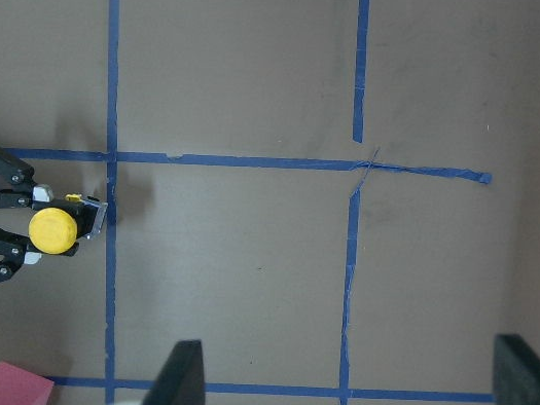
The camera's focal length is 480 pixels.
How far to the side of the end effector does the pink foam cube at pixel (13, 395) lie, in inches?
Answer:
11.7 left
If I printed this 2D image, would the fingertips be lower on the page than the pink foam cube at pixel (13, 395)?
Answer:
no
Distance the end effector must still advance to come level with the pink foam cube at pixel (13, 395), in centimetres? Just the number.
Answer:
27.4
